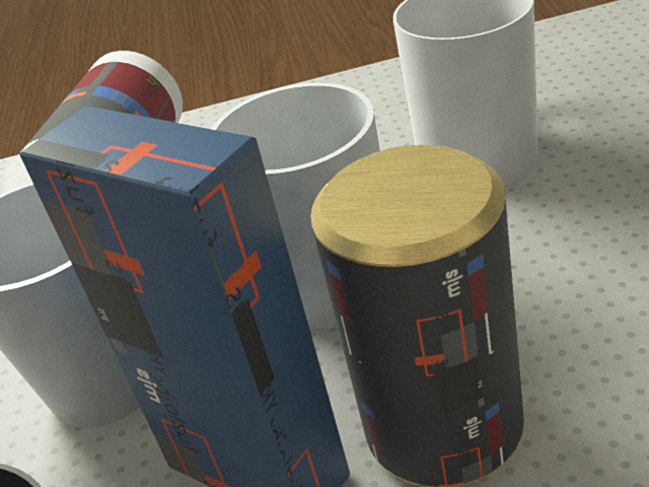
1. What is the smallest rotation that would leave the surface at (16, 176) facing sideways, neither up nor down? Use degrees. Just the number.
52
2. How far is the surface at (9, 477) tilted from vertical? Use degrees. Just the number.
4
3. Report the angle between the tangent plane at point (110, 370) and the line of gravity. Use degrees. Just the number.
7
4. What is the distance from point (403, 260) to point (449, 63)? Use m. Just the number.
0.204
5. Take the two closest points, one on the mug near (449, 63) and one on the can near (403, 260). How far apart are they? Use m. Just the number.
0.135
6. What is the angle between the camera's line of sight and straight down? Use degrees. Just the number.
53
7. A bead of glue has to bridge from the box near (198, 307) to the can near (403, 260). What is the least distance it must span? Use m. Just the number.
0.011
